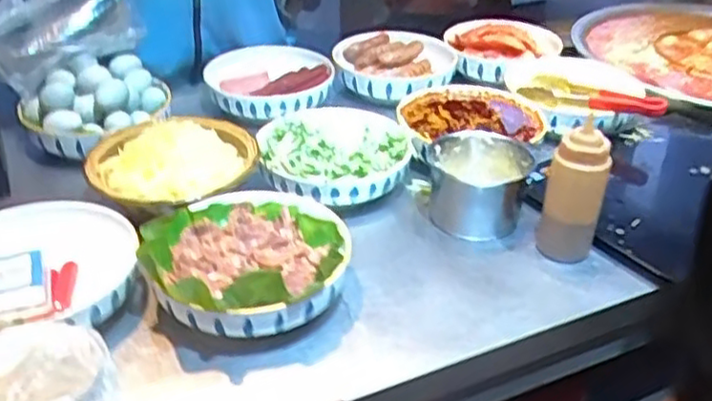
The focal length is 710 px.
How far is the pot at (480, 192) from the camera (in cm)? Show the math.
Edge pixels: (424, 158), (534, 158)
True span ≈ 15.2 cm
Apparent span = 534 - 424 = 110 px
Depth = focal length · true span / apparent span = 710 · 15.2 / 110 = 98.1 cm
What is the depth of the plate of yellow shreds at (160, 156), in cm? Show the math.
Edge pixels: (87, 180), (257, 144)
True span ≈ 23.9 cm
Apparent span = √((257 - 87)² + (180 - 144)²) = 174 px
Depth = focal length · true span / apparent span = 710 · 23.9 / 174 = 97.5 cm
